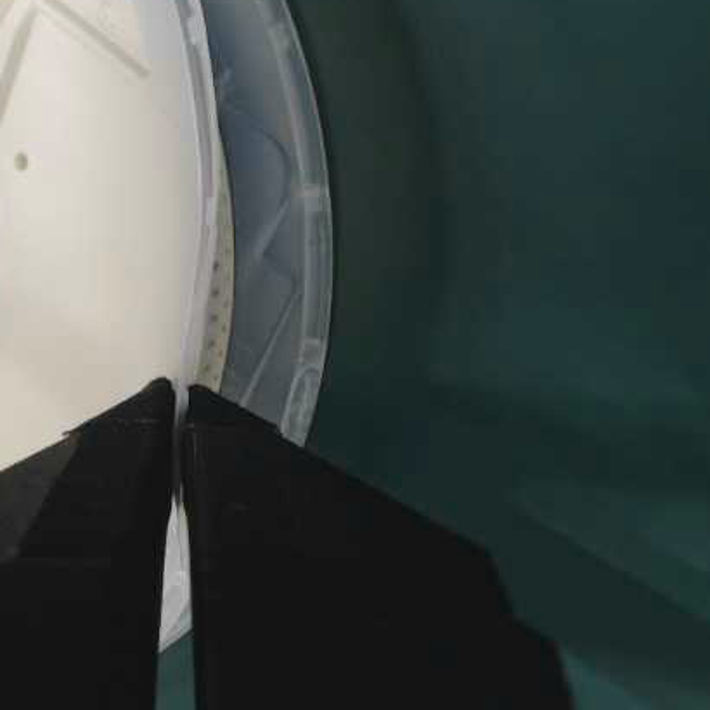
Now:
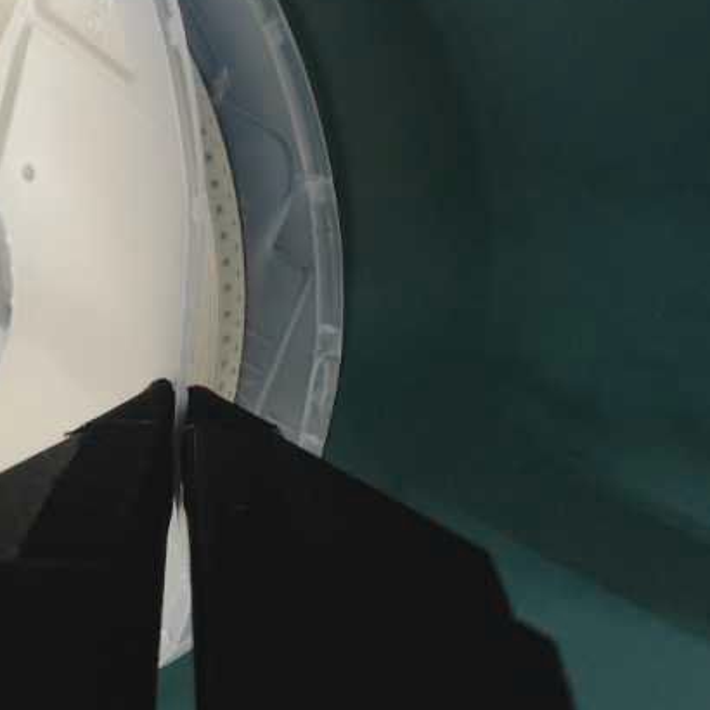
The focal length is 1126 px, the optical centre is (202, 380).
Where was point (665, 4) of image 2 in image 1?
out of view
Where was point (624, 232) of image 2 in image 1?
out of view
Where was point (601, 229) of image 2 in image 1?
out of view
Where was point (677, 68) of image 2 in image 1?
out of view
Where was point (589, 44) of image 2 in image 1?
out of view
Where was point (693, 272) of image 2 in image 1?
out of view
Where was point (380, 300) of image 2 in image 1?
moved
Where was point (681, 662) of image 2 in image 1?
out of view
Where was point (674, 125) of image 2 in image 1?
out of view
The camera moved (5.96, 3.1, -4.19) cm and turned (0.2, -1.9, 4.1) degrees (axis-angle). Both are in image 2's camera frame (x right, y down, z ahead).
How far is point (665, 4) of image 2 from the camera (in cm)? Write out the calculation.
In image 1: out of view, so can't triangulate
Estimated depth ≈ 13.0 cm
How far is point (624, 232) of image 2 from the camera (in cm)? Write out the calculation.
In image 1: out of view, so can't triangulate
Estimated depth ≈ 13.9 cm
